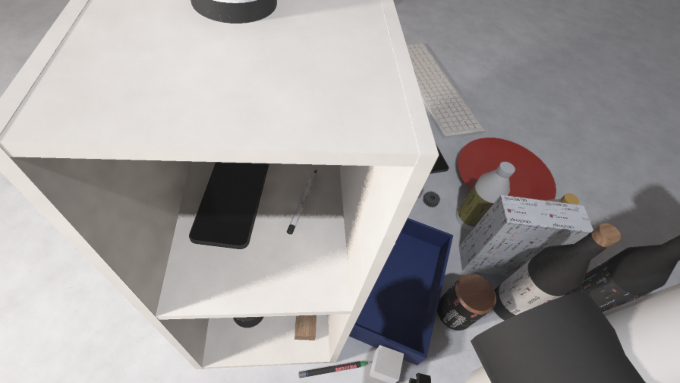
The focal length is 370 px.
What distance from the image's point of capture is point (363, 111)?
0.23 metres

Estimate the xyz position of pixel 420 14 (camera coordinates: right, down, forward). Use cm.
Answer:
(31.3, -69.4, 143.8)

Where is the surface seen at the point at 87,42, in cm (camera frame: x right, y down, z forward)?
(-16.1, -9.5, 23.4)

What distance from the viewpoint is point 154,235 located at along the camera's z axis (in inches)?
15.51

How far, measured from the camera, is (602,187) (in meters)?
1.00

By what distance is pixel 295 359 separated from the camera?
2.114ft

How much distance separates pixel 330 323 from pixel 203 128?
52.0cm

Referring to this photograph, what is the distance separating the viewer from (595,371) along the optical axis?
0.700ft

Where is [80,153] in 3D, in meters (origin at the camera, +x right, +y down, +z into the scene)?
(-0.135, -0.020, 0.191)

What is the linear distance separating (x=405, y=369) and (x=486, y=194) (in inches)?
14.90

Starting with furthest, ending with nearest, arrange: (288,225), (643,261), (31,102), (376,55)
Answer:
(643,261)
(288,225)
(376,55)
(31,102)

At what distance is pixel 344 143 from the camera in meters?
0.21

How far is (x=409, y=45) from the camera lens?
1.27 metres

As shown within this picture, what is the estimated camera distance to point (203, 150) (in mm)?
196

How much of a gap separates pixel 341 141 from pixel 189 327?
0.46 metres

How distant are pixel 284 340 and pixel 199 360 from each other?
0.14m

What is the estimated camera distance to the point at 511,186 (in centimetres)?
95.4

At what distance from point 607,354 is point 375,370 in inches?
18.09

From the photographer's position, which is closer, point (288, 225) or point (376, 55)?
point (376, 55)

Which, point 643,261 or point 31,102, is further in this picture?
point 643,261

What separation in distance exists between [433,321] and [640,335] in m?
0.46

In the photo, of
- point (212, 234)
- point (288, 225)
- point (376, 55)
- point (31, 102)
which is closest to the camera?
point (31, 102)

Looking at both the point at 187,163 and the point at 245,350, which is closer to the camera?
the point at 187,163
